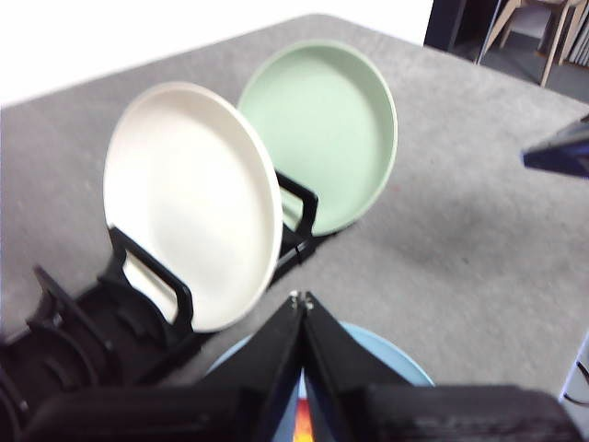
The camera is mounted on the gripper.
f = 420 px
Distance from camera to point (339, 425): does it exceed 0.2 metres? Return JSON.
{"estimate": false}

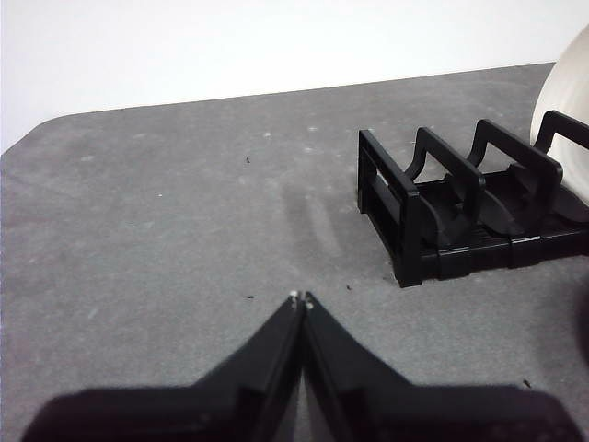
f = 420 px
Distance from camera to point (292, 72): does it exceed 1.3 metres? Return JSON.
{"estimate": false}

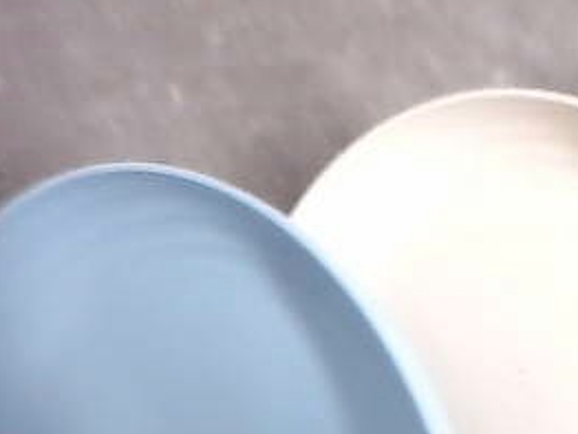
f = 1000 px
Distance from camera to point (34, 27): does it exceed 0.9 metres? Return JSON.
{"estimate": false}

